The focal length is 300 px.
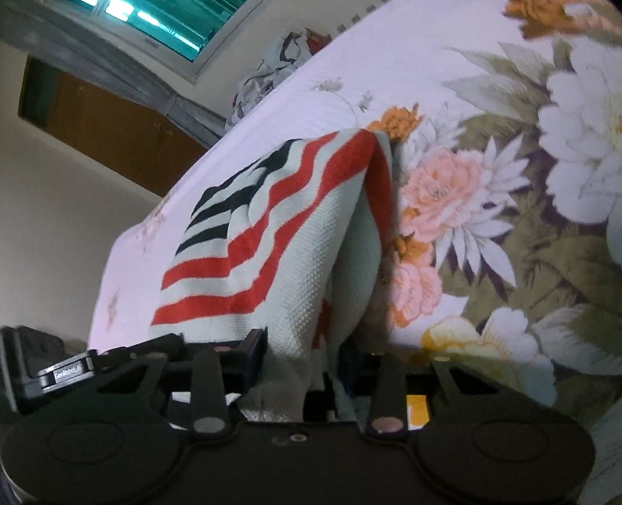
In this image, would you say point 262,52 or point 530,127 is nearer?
point 530,127

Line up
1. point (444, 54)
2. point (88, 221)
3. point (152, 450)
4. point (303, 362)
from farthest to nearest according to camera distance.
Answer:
point (88, 221), point (444, 54), point (303, 362), point (152, 450)

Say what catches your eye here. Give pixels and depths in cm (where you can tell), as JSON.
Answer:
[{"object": "window", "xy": [157, 15]}, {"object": "wooden door", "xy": [102, 126], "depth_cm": 185.2}]

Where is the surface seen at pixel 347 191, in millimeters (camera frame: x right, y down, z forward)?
(17, -28, 138)

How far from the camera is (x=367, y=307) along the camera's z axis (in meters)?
0.143

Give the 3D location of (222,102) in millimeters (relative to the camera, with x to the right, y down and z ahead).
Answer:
(-586, -1024, 1803)

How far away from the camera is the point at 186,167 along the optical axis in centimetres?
225.1

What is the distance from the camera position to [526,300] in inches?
3.77

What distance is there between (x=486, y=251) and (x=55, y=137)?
3.132 metres

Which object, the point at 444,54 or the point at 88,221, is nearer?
the point at 444,54

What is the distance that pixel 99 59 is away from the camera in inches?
50.14

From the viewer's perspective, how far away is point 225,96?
1768mm

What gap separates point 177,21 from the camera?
135.1 centimetres

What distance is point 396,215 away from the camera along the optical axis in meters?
0.164

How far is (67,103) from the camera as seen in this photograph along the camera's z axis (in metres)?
1.595

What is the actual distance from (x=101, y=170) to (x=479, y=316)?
9.880ft

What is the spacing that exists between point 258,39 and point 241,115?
0.692 meters

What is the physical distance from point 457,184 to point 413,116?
2.95 inches
